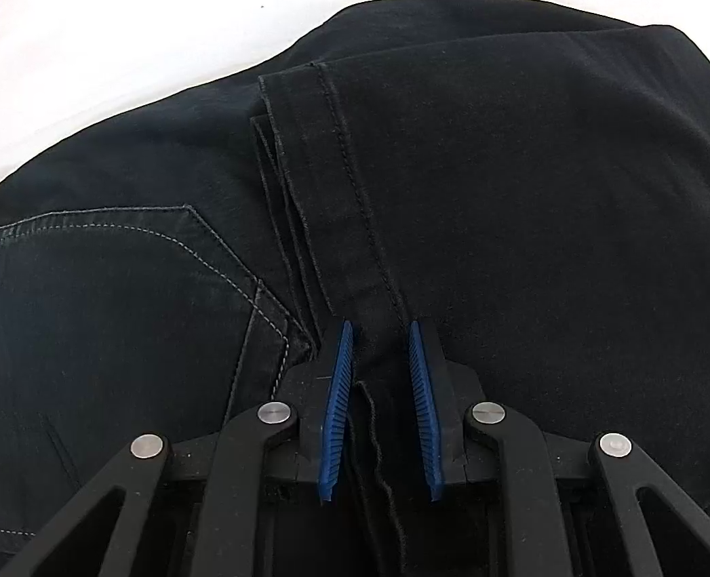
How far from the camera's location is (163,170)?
0.145m

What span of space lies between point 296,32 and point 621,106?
18.3cm

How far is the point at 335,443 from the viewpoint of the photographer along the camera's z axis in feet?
0.265

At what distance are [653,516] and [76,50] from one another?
402 millimetres

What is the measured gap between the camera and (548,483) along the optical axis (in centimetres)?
5.9

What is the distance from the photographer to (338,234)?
124mm

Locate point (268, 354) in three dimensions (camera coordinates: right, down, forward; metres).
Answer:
(-0.027, 0.021, 0.126)

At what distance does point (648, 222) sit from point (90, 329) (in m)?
0.199

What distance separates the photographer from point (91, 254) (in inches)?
5.39

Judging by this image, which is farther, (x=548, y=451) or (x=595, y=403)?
(x=595, y=403)

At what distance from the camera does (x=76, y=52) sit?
0.237 meters

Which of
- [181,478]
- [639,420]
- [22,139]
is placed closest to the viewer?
[181,478]

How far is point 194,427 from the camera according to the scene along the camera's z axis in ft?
0.394

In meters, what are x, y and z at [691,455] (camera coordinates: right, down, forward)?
(0.105, 0.059, 0.095)

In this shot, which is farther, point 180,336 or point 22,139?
point 22,139

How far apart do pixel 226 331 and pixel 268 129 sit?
0.072 metres

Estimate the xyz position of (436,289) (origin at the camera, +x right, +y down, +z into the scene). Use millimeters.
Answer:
(23, 1, 119)

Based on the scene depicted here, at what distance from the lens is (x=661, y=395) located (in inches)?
4.04

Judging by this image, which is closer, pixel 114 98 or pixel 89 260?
pixel 89 260

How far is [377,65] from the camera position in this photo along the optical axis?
129mm

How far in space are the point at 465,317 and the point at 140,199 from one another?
4.81 inches

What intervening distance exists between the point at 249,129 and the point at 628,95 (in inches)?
5.72

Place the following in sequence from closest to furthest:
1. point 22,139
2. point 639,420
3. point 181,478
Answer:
1. point 181,478
2. point 639,420
3. point 22,139
